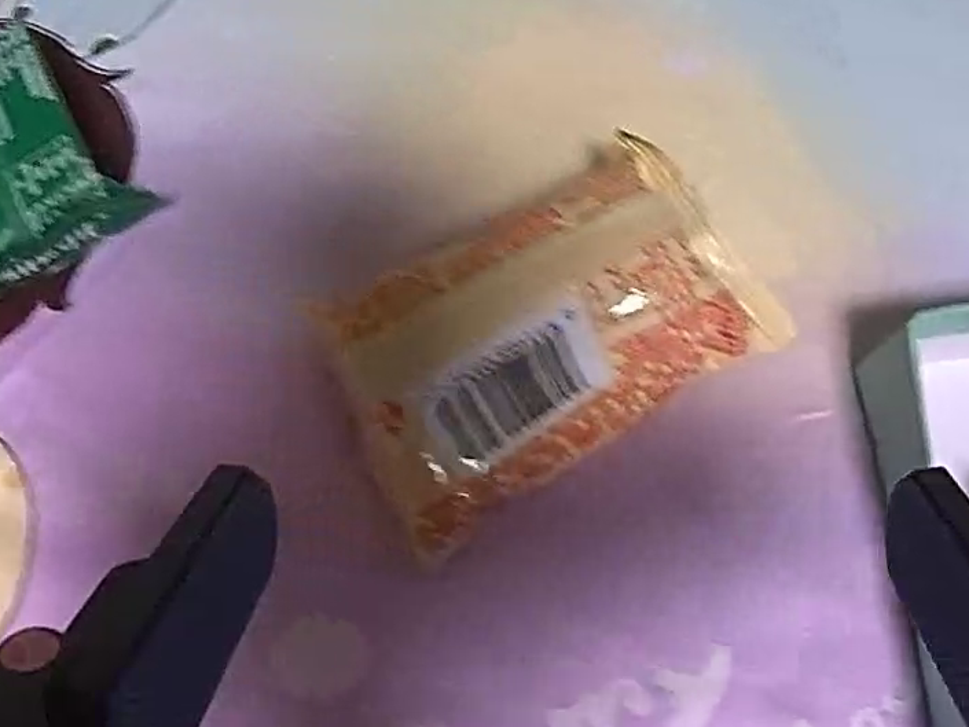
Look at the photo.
To grasp the cracker packet seen at (536, 337), what opening width is needed?
Answer: I'd estimate 0.053 m.
What's the span of the cracker packet seen at (536, 337) along its longest direction?
Answer: Somewhere around 0.094 m.
